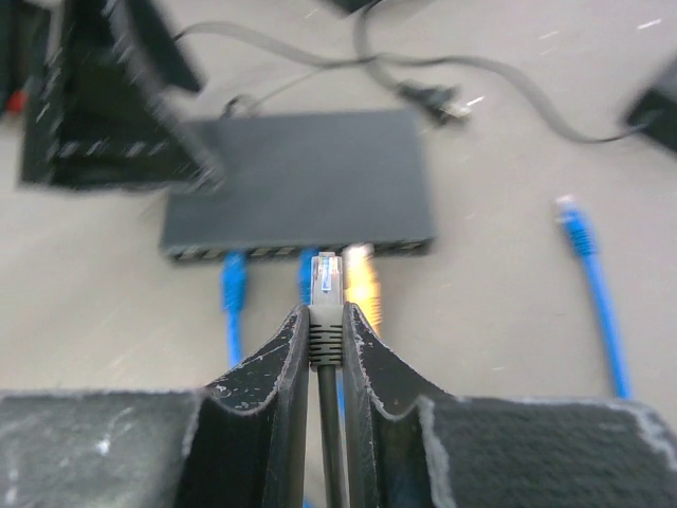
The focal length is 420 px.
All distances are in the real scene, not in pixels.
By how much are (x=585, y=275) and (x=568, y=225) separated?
0.033 metres

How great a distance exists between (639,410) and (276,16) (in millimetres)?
411

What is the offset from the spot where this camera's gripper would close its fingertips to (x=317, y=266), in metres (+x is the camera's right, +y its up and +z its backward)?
(-0.004, 0.017, -0.002)

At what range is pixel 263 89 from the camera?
1.071 ft

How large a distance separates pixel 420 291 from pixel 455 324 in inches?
1.09

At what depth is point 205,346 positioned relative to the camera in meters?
0.237

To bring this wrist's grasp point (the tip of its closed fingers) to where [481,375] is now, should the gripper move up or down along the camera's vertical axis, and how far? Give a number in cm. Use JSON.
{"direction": "down", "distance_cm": 4.5}

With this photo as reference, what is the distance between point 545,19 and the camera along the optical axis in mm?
361

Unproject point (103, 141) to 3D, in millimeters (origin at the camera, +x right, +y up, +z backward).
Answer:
(-98, 49, -172)

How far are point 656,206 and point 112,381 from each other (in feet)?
1.171

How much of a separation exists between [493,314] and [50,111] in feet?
0.763

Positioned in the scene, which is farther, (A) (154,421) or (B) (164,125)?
(B) (164,125)

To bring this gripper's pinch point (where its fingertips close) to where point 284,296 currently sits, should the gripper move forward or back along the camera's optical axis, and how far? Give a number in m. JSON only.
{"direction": "forward", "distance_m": 0.100}

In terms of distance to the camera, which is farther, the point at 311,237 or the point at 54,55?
the point at 311,237

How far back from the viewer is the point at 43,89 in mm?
139

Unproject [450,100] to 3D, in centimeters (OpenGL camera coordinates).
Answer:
(7.8, 11.0, -28.7)

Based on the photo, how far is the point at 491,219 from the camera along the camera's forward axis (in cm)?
27.2

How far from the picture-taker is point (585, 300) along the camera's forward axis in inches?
9.68

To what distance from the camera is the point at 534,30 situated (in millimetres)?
356

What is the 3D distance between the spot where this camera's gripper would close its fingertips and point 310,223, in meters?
0.102

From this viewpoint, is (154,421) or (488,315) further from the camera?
(488,315)

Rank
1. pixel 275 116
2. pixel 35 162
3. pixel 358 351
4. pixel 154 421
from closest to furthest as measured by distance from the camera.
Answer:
pixel 154 421, pixel 358 351, pixel 35 162, pixel 275 116

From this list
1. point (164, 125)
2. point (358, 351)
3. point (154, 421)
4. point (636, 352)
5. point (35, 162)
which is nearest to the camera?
point (154, 421)

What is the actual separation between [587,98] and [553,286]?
0.554 feet

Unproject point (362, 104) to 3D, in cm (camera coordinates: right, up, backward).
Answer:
(1.8, 11.8, -31.8)

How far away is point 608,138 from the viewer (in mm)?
301

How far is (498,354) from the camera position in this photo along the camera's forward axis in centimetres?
23.3
